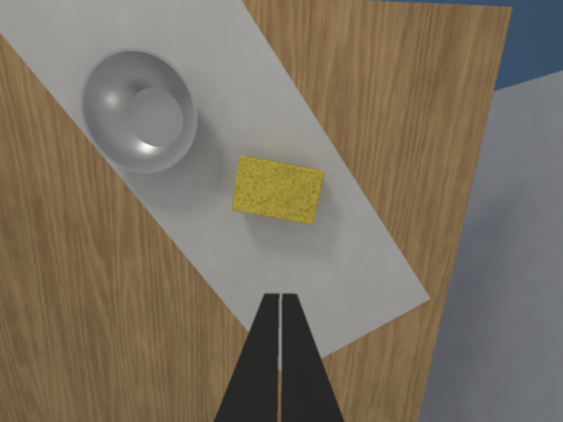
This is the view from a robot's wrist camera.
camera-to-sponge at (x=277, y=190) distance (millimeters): 279
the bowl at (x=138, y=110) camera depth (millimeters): 297
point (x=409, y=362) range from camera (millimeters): 372
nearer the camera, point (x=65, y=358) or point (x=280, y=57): point (x=280, y=57)
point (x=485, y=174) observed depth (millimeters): 624
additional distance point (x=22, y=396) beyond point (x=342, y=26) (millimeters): 134
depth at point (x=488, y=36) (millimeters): 273
